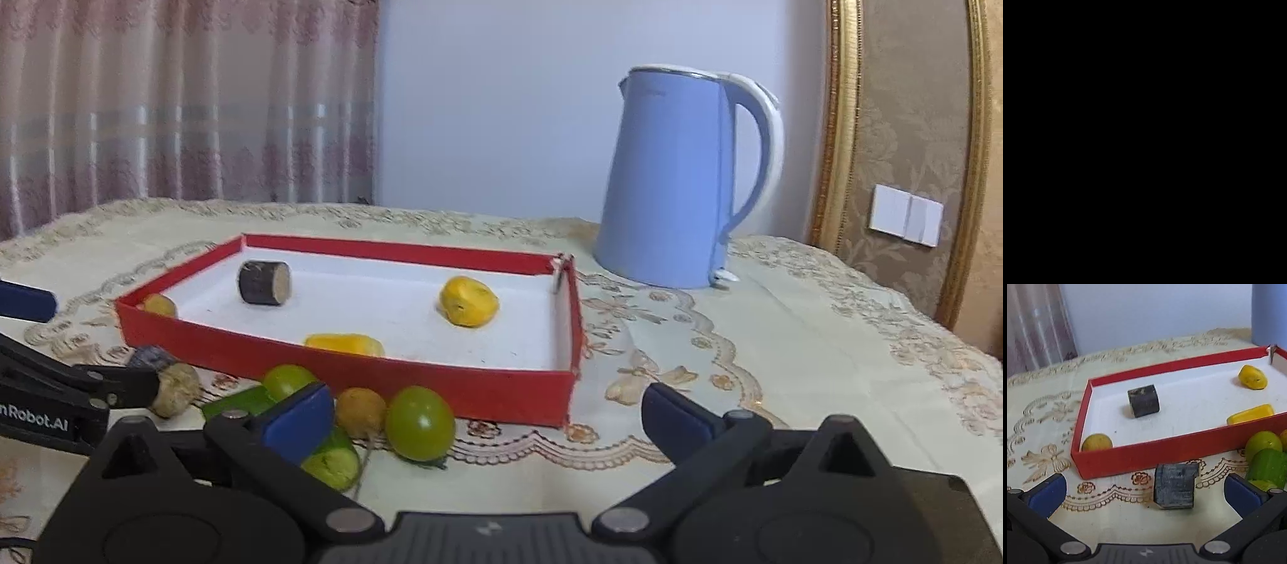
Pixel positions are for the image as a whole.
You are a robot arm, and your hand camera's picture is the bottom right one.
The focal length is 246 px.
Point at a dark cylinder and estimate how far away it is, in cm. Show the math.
Position in the image: (1143, 401)
Opposite edges: (1140, 386), (1147, 415)
Apparent size = sqrt((1147 - 1140)^2 + (415 - 386)^2) = 30 px
True size ≈ 3.6 cm
Distance from the camera = focal length * true size / apparent size = 246 * 3.6 / 30 = 29.5 cm
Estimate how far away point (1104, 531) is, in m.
0.178
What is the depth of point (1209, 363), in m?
0.384
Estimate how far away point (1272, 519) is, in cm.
7.1
